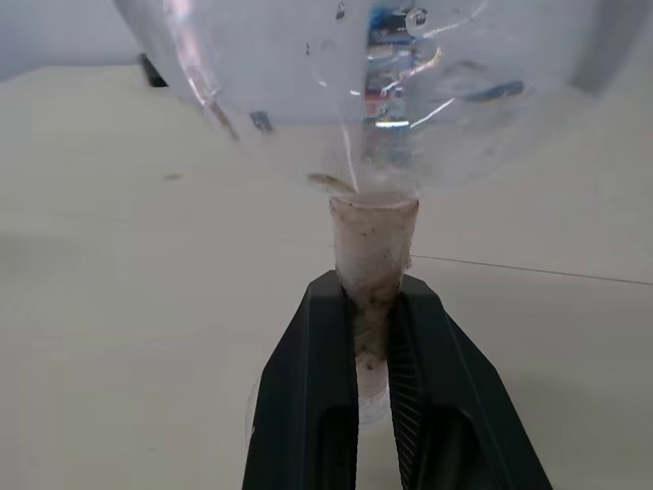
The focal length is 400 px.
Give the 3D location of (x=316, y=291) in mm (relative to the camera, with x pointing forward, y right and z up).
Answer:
(80, 0, -10)

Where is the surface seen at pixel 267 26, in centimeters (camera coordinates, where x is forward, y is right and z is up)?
(6.1, -0.7, 3.3)

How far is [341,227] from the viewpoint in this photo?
7.3cm

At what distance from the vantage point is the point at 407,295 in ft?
0.260

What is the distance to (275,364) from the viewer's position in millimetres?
67

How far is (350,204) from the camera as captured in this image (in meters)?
0.070

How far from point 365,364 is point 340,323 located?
0.84 inches

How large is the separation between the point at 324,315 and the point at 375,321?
0.014 meters

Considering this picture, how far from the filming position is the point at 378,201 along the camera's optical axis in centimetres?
6.9

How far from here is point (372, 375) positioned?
0.089m

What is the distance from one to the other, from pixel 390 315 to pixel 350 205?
0.084 feet

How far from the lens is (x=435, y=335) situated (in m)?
0.069

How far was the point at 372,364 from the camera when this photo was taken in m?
0.087

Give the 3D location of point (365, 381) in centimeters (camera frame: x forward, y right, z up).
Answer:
(9.0, 1.1, -3.1)

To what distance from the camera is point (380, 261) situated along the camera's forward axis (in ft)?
0.242
